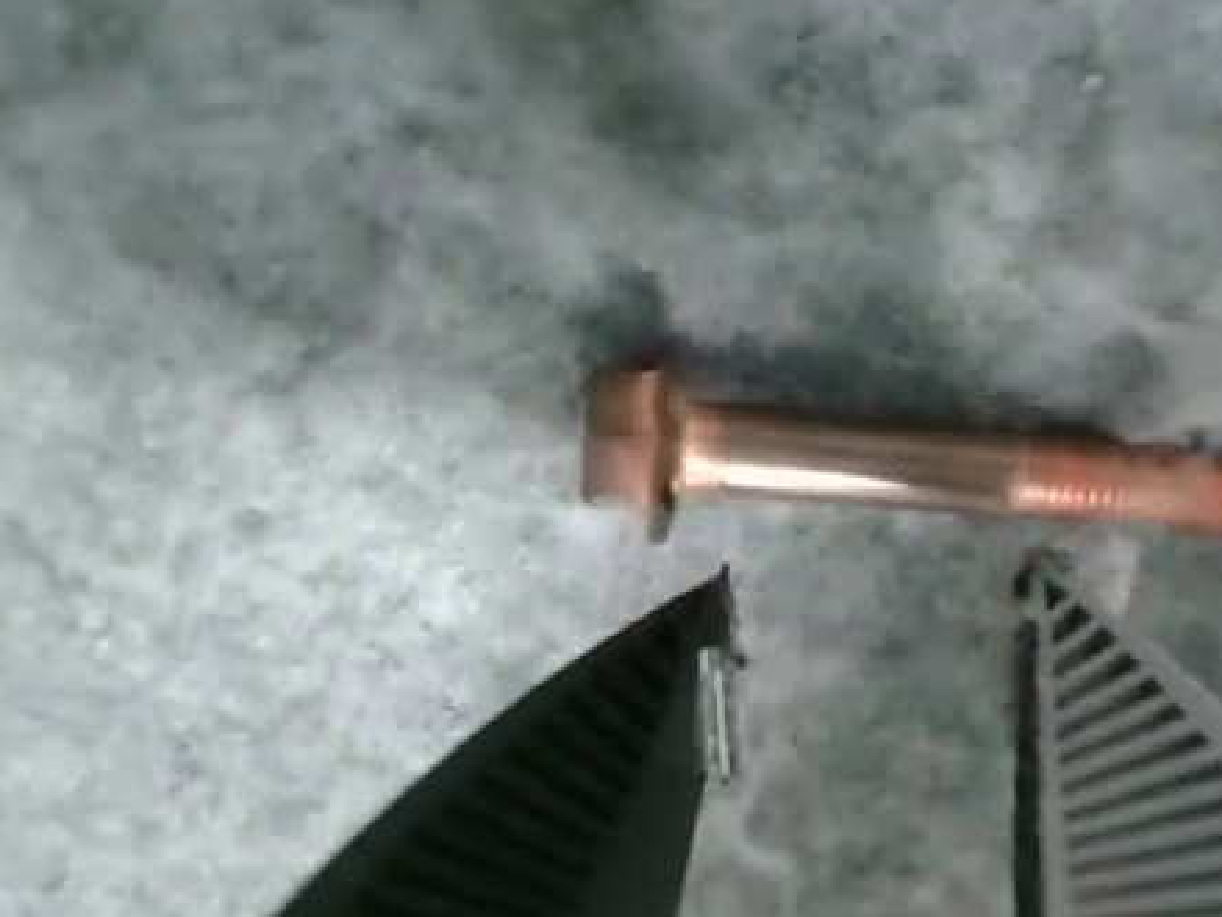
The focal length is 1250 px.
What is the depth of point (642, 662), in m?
0.12
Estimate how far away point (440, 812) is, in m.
0.10
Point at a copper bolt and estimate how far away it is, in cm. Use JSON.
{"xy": [928, 468], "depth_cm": 13.2}
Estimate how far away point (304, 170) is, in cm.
12.5
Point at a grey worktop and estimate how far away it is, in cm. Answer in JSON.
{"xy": [223, 187], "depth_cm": 12.5}
